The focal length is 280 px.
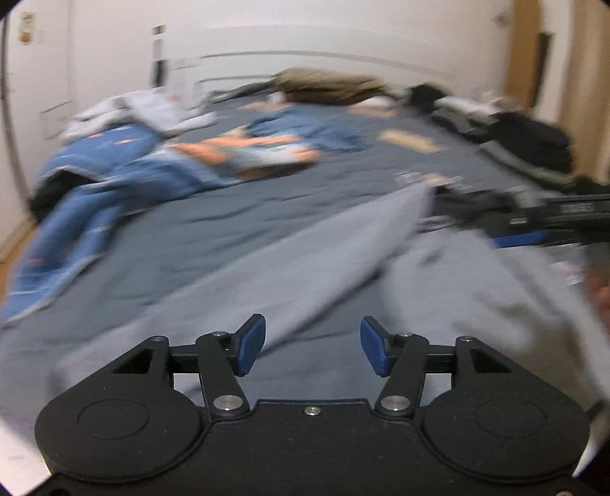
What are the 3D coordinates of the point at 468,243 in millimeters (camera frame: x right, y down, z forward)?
(255, -15, 422)

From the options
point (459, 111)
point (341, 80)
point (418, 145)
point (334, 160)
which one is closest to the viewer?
point (334, 160)

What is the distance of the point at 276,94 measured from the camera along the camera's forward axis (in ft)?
4.485

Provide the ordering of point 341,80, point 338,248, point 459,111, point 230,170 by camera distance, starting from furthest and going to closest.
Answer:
point 341,80, point 459,111, point 230,170, point 338,248

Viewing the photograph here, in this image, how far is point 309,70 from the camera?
4.434 ft

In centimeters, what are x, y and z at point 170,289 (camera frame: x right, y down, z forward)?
(-16.8, 4.4, 30.7)

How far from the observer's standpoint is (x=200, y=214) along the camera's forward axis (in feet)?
1.457

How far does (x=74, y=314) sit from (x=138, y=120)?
86.0cm

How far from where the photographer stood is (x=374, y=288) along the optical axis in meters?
0.341

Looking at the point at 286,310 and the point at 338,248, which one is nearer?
the point at 286,310

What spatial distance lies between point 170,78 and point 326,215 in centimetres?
180.6

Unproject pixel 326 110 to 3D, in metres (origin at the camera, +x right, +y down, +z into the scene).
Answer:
(0.064, -0.684, 1.264)

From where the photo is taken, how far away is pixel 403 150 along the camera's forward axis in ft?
2.744

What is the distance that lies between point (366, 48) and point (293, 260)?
176.6 cm

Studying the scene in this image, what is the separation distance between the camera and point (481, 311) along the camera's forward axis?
30.6 cm

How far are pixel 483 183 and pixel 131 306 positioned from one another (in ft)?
2.754

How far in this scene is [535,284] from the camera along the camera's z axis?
0.347 meters

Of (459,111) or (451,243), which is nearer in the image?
(451,243)

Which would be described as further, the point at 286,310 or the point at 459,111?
the point at 459,111

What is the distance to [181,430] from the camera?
0.048 metres

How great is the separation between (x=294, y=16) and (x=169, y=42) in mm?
836

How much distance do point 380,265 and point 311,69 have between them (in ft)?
4.744

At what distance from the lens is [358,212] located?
432 millimetres
